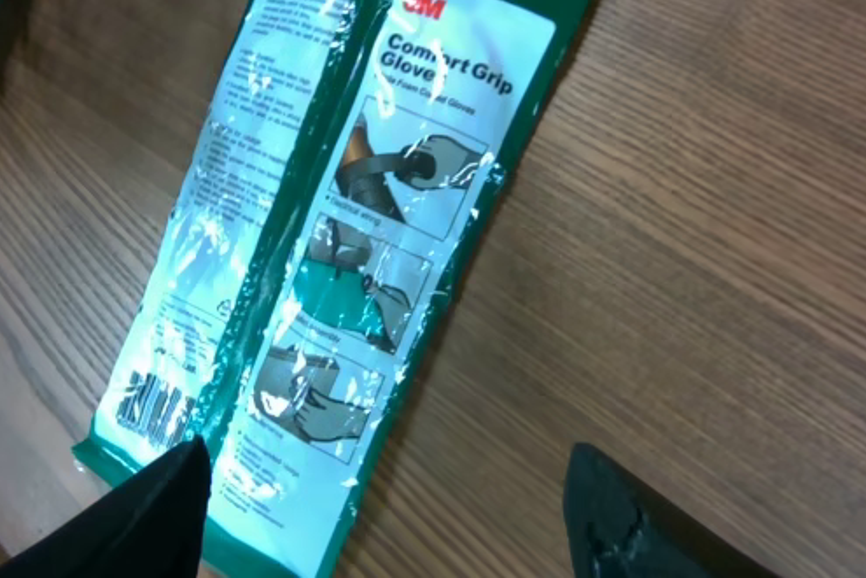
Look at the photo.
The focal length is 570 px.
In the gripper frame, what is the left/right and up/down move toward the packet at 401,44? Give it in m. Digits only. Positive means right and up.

0.005, 0.057

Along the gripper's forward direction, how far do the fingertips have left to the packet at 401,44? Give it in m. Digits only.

0.155

